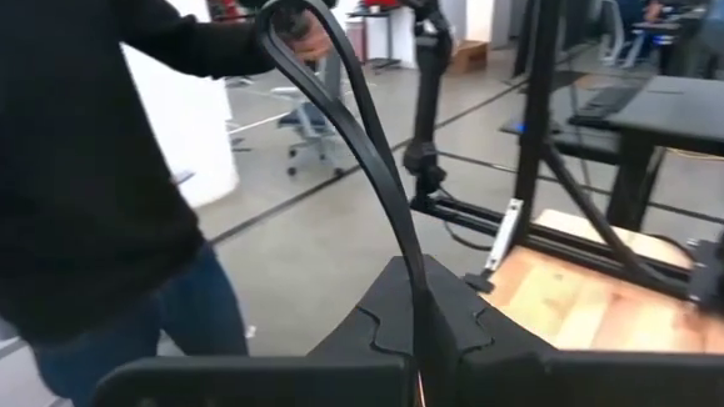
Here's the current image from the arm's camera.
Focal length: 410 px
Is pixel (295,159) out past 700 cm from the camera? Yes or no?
no
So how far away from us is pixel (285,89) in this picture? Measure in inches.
~118.8 in
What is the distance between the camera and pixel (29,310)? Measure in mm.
~613 mm
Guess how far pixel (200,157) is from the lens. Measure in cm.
~279.3 cm
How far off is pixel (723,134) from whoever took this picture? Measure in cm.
~94.6 cm
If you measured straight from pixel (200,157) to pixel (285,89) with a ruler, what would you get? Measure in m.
~0.792 m
